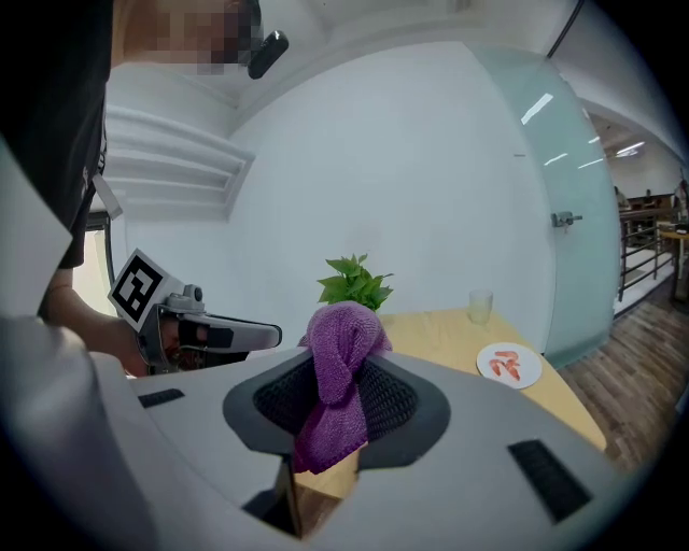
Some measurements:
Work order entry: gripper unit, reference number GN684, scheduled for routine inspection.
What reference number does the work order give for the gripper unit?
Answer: The work order gives the reference number GN684.
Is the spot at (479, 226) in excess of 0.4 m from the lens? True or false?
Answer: True.
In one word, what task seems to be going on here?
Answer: Wiping
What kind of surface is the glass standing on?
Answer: A light wooden table
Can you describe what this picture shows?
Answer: A gripper holds a purple towel near a wooden table with a glass and a plate of orange-red items, with a green plant behind the towel and a second gripper on the left beside a person.
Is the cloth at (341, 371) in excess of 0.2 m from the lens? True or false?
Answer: False.
